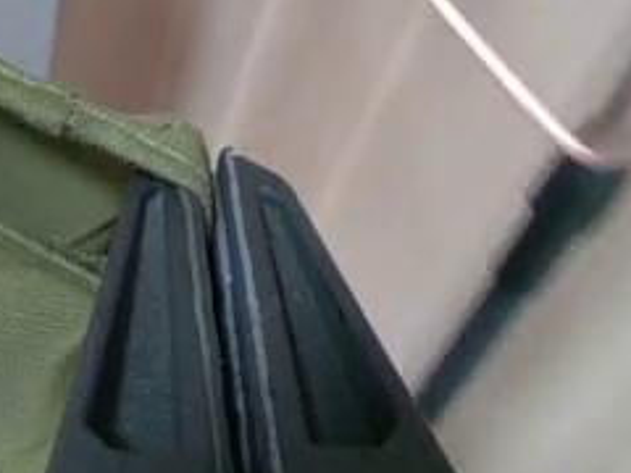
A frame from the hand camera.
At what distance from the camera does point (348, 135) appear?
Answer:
28.3 inches.
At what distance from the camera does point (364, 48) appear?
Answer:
26.3 inches.
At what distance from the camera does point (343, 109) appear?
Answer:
27.7 inches.
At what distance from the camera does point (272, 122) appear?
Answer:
28.4 inches.
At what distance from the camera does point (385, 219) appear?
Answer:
30.1 inches.
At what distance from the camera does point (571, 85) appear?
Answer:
26.1 inches.
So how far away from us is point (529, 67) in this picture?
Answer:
25.9 inches.
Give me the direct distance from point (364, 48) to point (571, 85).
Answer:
5.9 inches.
